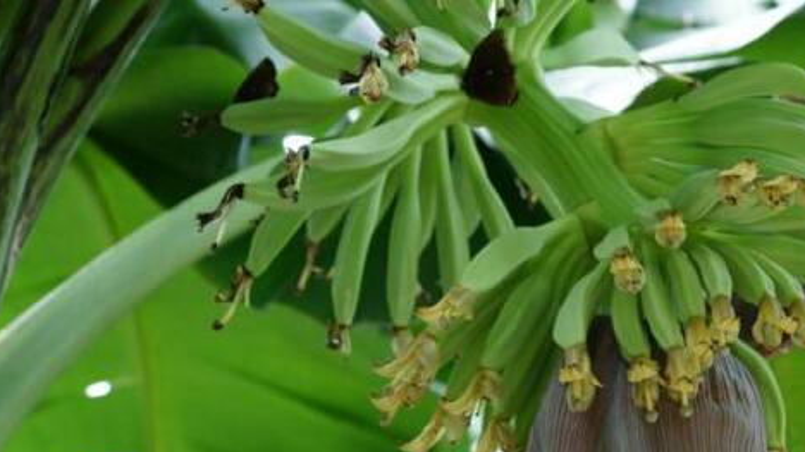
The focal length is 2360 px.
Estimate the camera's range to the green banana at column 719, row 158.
1.2 m

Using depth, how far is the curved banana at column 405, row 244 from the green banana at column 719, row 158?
0.2 m

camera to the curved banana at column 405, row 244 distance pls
1.3 m

